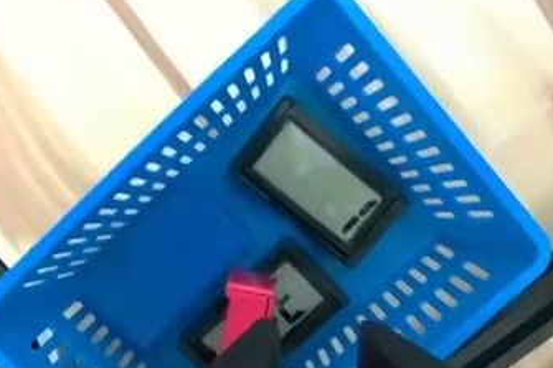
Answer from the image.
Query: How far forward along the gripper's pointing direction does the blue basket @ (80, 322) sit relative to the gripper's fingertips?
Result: Approx. 8.8 centimeters.
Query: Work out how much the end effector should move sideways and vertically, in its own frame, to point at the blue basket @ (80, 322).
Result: Go 8.4 centimeters to the left and 4.3 centimeters down.
